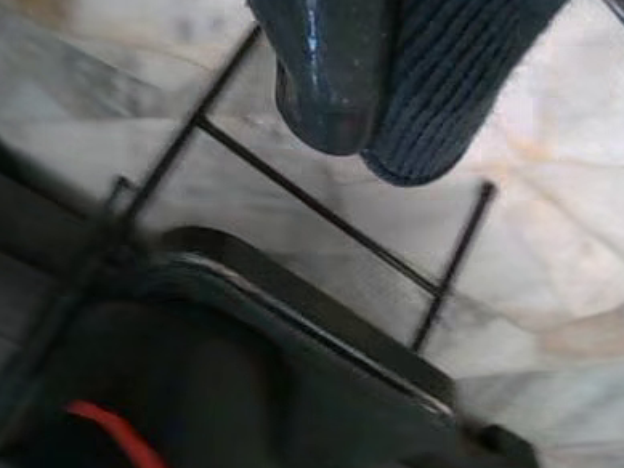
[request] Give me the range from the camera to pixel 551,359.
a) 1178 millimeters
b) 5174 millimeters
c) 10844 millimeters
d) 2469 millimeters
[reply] a
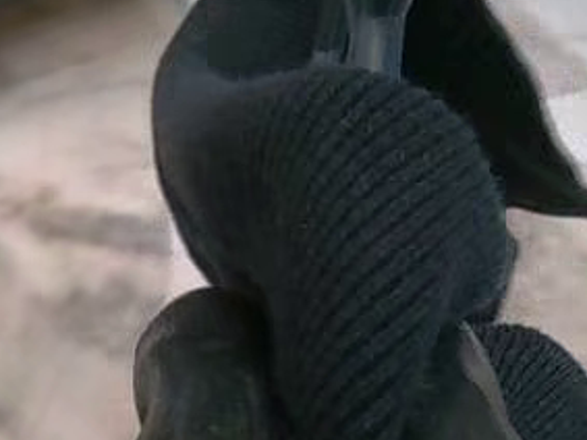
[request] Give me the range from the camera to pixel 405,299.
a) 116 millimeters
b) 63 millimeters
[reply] b
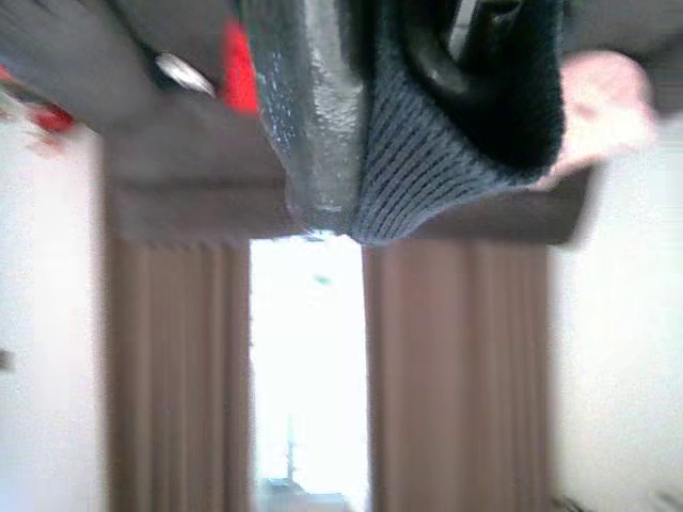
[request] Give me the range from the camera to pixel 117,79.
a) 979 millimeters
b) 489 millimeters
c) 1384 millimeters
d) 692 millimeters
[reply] a
